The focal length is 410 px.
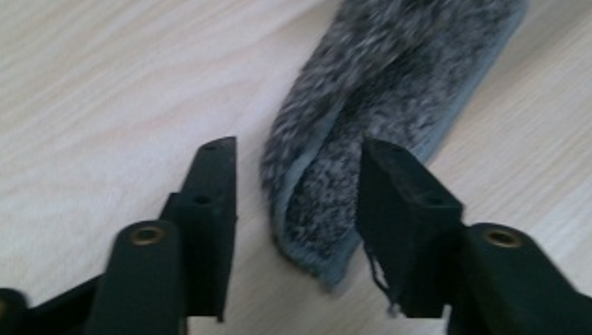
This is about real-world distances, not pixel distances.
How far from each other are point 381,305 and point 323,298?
0.017 metres

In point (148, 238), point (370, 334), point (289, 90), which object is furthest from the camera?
point (289, 90)

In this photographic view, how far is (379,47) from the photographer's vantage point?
118 mm

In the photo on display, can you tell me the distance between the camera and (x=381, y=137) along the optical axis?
0.121m

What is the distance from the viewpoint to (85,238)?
0.125 m

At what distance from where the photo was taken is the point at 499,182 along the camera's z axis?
0.134 meters

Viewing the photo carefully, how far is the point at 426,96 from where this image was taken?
138mm

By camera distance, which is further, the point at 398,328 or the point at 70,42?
the point at 70,42

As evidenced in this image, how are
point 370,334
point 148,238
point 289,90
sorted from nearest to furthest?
point 148,238 → point 370,334 → point 289,90

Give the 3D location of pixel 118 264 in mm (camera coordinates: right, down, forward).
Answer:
(-28, 15, 62)

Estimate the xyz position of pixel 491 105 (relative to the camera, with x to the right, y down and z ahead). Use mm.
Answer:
(67, -21, 143)

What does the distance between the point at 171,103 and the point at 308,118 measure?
2.22 inches

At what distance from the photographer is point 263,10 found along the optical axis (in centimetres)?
15.6

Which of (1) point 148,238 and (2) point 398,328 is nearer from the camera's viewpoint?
(1) point 148,238

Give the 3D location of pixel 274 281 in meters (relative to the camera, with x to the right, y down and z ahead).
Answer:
(-0.007, 0.034, 0.122)

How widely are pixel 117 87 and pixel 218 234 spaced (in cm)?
9.6

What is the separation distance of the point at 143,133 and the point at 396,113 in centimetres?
8.4

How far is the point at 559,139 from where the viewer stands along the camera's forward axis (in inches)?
5.48

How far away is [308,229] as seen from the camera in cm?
12.5

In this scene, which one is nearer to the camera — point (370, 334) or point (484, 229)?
point (484, 229)

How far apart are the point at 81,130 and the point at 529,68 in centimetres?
16.0

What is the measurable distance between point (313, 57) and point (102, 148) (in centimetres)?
7.8

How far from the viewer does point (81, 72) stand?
0.146 metres
